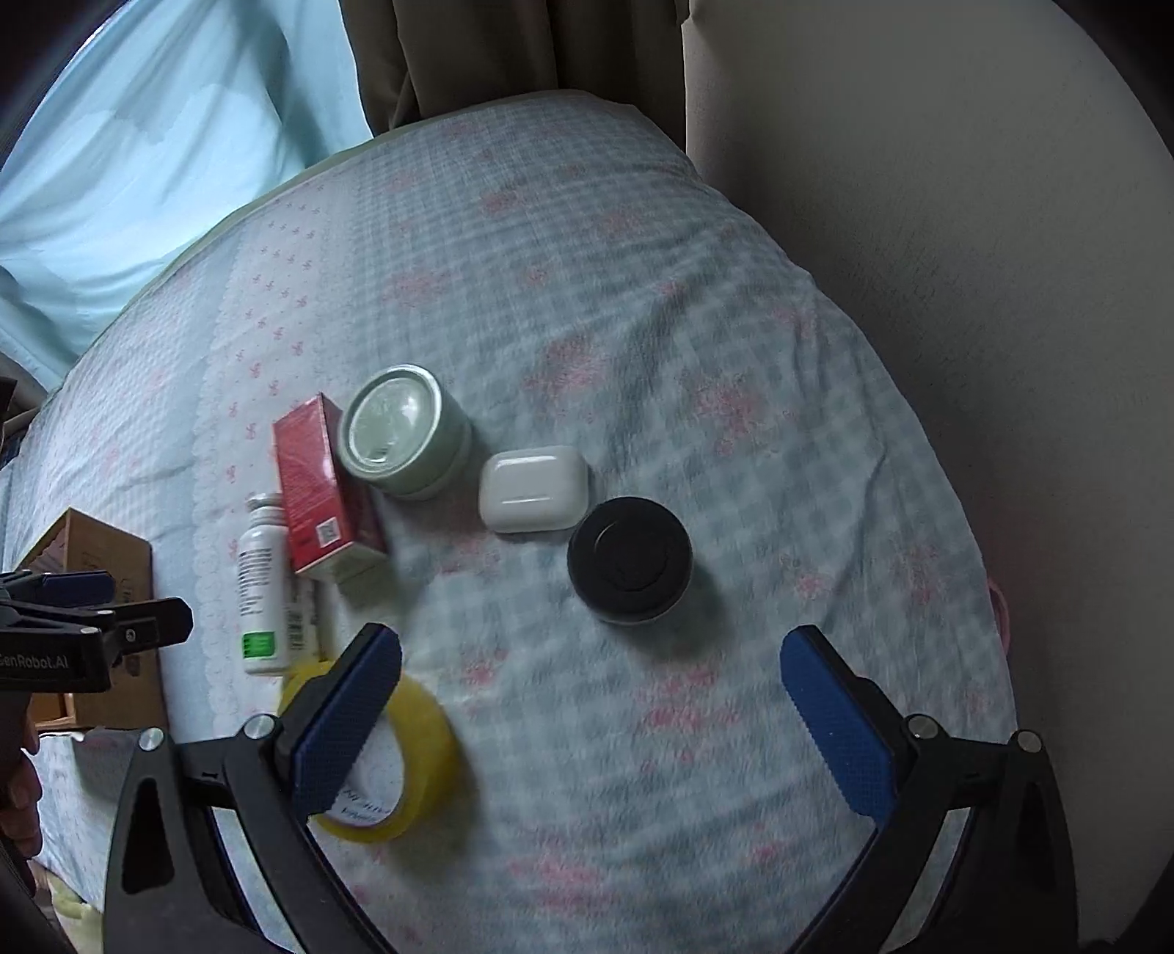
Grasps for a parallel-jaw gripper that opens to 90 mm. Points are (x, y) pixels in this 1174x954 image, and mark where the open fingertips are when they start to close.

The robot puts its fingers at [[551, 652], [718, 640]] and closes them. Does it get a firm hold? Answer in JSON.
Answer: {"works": false, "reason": "slips"}

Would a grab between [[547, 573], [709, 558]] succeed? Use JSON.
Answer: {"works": true}

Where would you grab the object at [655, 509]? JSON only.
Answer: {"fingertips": [[552, 562], [706, 575]]}

